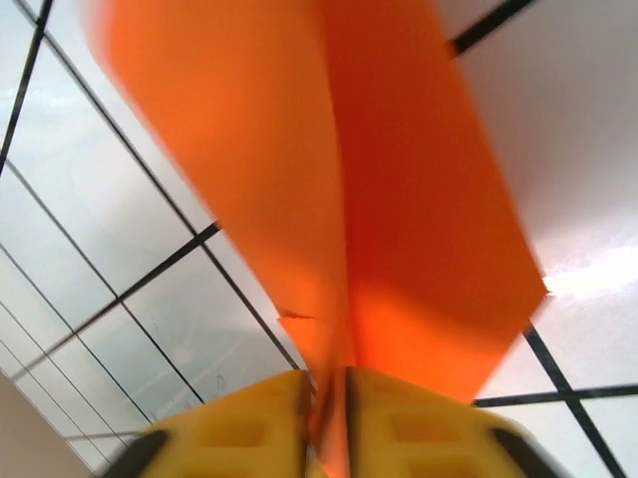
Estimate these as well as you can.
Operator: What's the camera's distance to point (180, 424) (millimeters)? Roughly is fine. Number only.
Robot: 65
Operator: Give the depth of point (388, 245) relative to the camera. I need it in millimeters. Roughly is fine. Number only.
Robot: 115
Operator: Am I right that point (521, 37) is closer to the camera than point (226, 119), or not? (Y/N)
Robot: Y
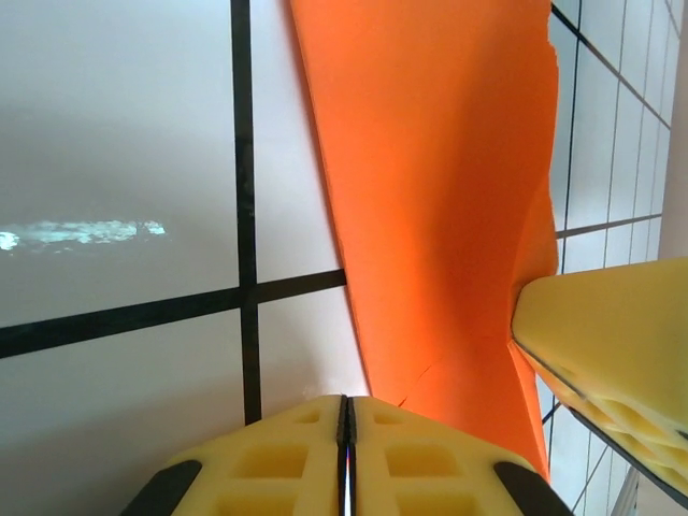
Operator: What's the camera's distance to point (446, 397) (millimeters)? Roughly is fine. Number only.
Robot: 126
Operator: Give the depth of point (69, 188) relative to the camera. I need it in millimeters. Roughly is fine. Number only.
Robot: 57
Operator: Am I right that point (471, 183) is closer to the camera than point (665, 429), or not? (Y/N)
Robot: N
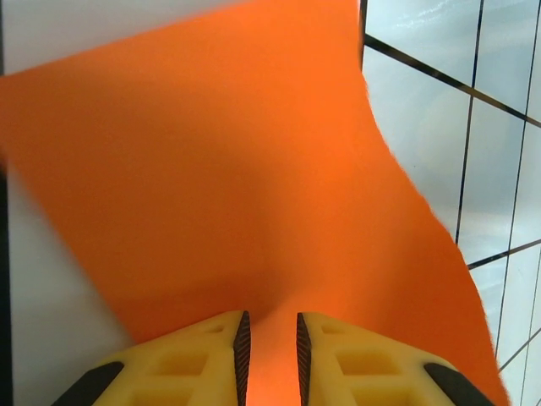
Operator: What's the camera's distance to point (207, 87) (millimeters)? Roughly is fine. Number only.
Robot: 80
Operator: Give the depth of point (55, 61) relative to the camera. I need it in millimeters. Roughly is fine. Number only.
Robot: 61
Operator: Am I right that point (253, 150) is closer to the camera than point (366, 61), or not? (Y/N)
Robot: Y
